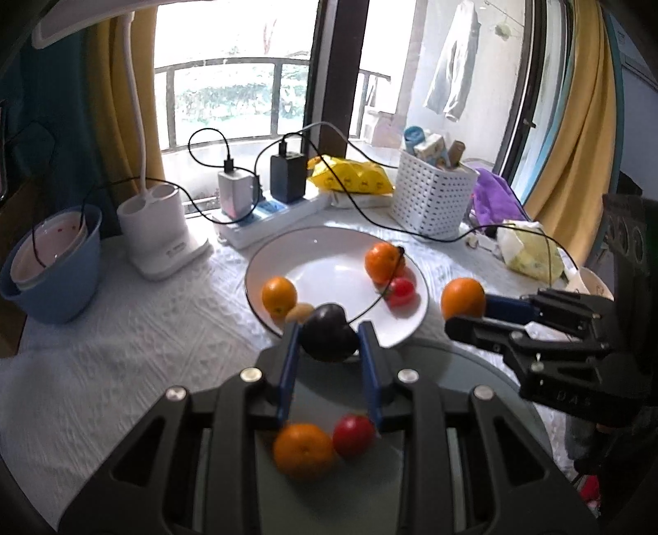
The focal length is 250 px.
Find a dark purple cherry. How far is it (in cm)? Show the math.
Position in the image: (327, 331)
Endpoints: (313, 310), (339, 361)
Size in the image = sqrt((339 - 313)^2 + (361 - 310)^2) = 57 px
Physical size ≈ 2.7 cm
Distance = focal length * physical size / size in the image = 250 * 2.7 / 57 = 11.8 cm
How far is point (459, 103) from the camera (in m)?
0.996
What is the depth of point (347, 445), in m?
0.126
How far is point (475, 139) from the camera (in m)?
1.182
